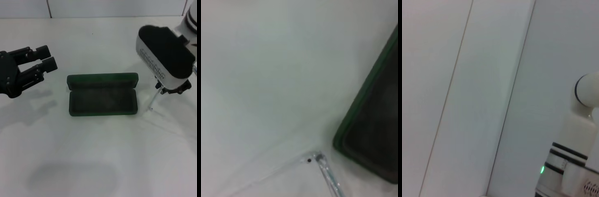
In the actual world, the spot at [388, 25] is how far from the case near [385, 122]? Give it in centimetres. 8 cm.
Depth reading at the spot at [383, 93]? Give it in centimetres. 22 cm.
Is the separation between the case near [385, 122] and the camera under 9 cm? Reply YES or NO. NO.
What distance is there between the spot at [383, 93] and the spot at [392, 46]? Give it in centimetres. 4 cm.
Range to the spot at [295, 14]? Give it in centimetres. 21 cm.
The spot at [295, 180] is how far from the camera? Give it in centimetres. 21 cm.
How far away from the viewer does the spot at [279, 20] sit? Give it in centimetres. 21 cm.
